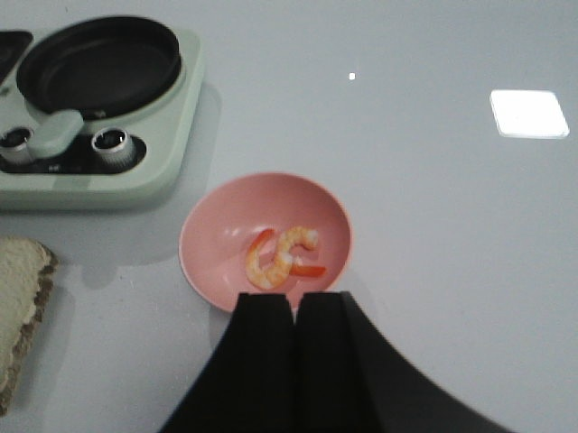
Prompt: I'd like the distance from the camera to the spot at pixel (249,118). No need to be exact.
Response: 514 millimetres

Prompt: How much distance separates the camera from the spot at pixel (166,244)? No need to be exact.
Response: 415 millimetres

Prompt: Is the spot at pixel (348,366) nearer the camera than the spot at pixel (433,118), or is it the reverse?
Response: the spot at pixel (348,366)

Prompt: How far is the spot at pixel (249,118) located from the spot at pixel (433,118)? No need to be exact.
Response: 208 millimetres

Prompt: how far the spot at pixel (438,159) from the spot at pixel (386,206)
No need to be exact.
Response: 86 millimetres

Prompt: The spot at pixel (438,159) is less than 1000 millimetres from camera, true? Yes or no?
Response: yes

Prompt: Estimate the real-world distance between the spot at pixel (381,155) and the spot at pixel (348,366). No need to be exact.
Response: 403 millimetres

